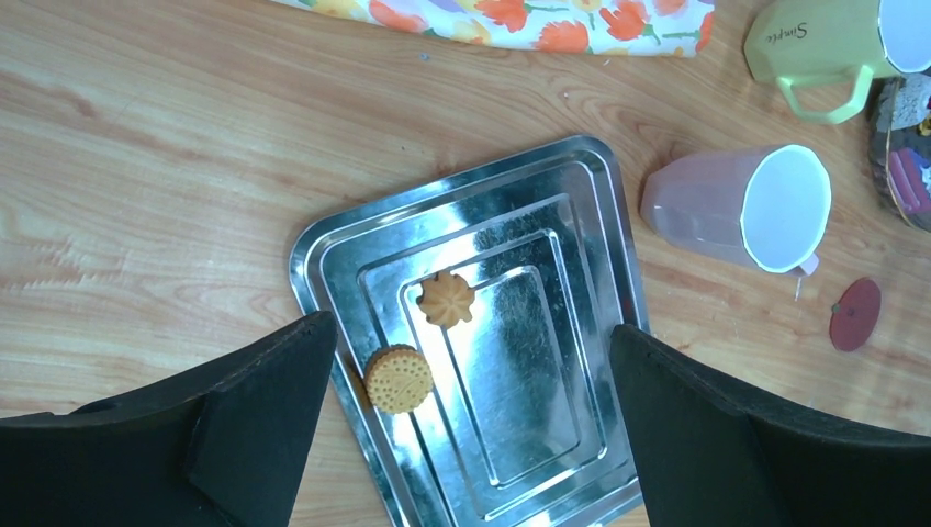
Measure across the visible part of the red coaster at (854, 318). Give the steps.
Actual size ≈ 8.8 cm
Edge pixels: (836, 347), (875, 282)
Apparent size = √((875 - 836)² + (347 - 282)²) = 76 px
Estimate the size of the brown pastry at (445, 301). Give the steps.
Actual size ≈ 4.0 cm
Edge pixels: (442, 325), (449, 272)
Apparent size = √((449 - 442)² + (325 - 272)²) = 53 px
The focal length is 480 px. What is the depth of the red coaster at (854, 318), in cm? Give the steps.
Depth = focal length × actual size / apparent size = 480 × 8.8 / 76 = 55.6 cm
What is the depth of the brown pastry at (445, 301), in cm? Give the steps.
Depth = focal length × actual size / apparent size = 480 × 4.0 / 53 = 36.2 cm
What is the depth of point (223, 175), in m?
0.288
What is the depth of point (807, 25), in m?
0.348
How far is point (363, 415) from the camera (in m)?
0.340
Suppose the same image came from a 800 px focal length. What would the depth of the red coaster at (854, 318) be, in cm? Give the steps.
Depth = focal length × actual size / apparent size = 800 × 8.8 / 76 = 92.6 cm
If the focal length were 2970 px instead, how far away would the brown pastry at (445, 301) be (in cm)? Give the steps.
Depth = focal length × actual size / apparent size = 2970 × 4.0 / 53 = 224.2 cm
